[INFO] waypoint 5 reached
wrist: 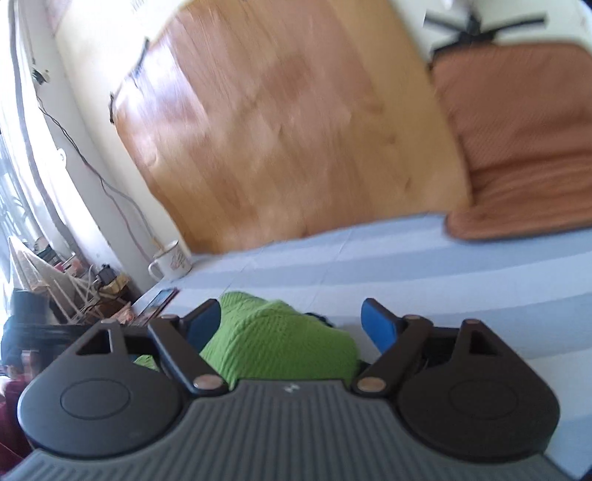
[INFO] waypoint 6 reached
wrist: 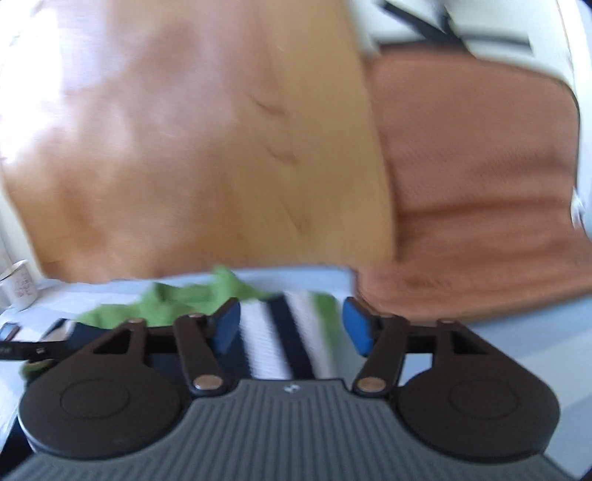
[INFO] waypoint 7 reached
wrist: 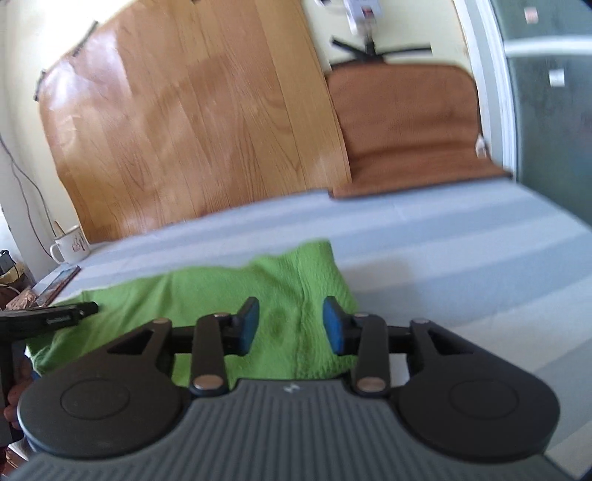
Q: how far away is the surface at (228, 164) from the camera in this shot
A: About 58.6 cm.
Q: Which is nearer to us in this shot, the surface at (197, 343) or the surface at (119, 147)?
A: The surface at (197, 343).
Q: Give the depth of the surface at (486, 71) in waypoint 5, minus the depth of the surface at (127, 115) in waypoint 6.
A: -10.6 cm.
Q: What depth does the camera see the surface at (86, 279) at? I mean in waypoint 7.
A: About 50.2 cm.
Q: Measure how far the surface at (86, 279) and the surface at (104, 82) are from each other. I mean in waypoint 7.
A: About 50.3 cm.
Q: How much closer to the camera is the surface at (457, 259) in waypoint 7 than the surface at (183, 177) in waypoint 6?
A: 13.9 cm.
